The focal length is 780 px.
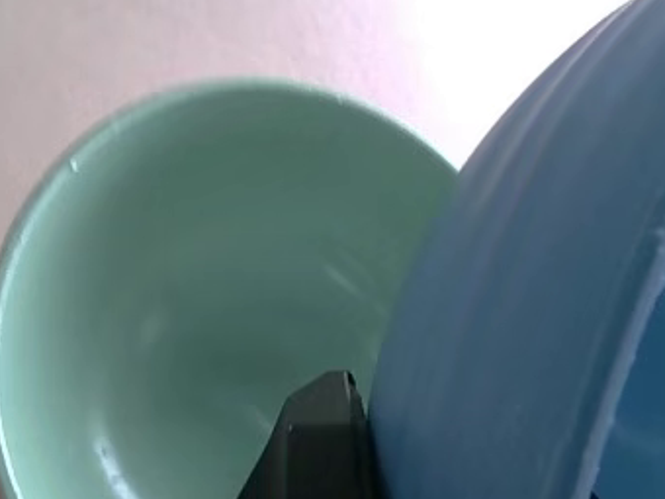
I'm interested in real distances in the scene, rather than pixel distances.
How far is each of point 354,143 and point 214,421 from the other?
0.237 feet

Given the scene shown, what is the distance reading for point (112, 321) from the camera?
16.3cm

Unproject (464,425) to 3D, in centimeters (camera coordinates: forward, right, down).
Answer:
(6.1, 1.0, 1.4)

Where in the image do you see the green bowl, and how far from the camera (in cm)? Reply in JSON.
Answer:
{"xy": [192, 351], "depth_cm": 18.1}

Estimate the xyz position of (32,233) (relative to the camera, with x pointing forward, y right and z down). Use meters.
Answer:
(0.123, -0.048, -0.002)

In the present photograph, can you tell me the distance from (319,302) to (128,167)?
6.8 cm

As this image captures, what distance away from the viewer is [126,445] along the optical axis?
0.543 feet

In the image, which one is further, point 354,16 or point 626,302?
point 354,16

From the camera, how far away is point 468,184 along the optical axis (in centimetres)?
7.9

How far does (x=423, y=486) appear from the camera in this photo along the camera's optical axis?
0.063 metres

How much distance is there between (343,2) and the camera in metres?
0.282

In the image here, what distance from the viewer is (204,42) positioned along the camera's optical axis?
0.243 metres

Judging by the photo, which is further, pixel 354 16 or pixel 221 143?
pixel 354 16

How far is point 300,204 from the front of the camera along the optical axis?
17.9 cm

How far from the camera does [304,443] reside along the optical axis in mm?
73

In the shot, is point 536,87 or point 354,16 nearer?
point 536,87

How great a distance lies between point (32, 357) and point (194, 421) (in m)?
0.052
